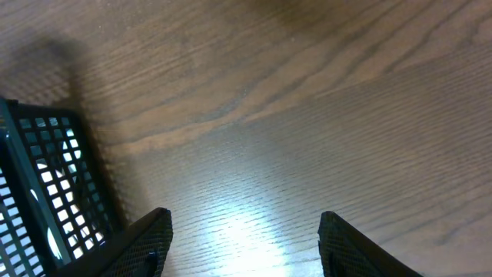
Along where the gripper points, the separation between its tips and the black basket at (54, 188) is 10.6 cm.
Relative to the jaws, the side-to-side position of the black basket at (54, 188) is 16.7 cm left.
